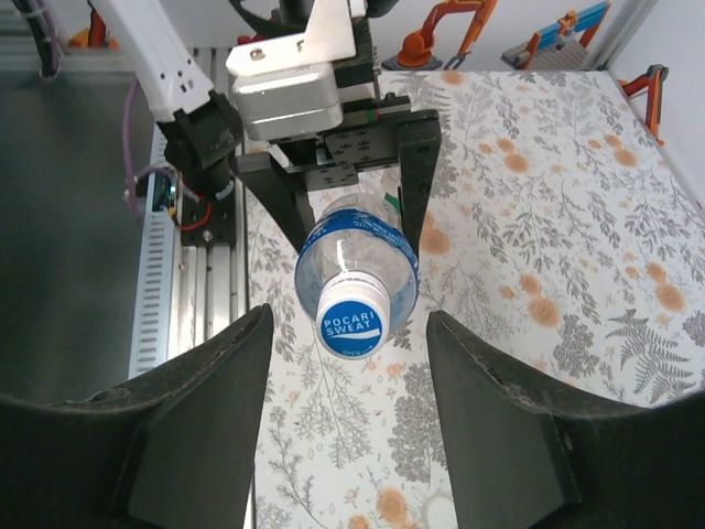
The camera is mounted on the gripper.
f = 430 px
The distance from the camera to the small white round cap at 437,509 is 44.3 cm.
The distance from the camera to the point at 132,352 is 49.2 cm.
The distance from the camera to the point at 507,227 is 63.4 cm.
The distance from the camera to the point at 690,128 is 73.8 cm.
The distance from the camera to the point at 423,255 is 59.6 cm.
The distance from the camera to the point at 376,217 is 22.8 cm.
